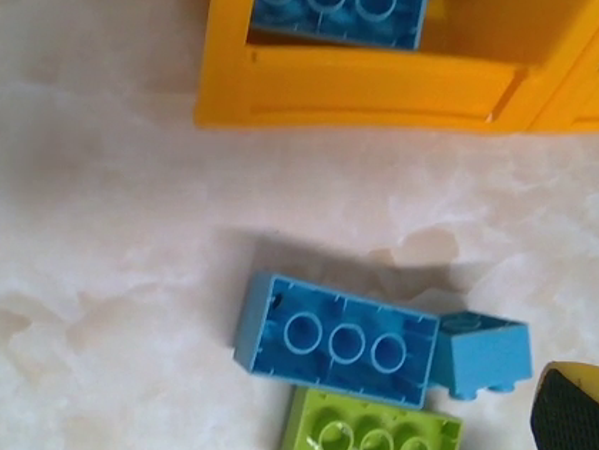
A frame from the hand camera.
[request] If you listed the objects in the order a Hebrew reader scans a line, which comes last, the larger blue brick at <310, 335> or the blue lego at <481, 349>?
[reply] the larger blue brick
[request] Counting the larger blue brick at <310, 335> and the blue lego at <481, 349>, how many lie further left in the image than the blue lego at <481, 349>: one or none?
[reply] one
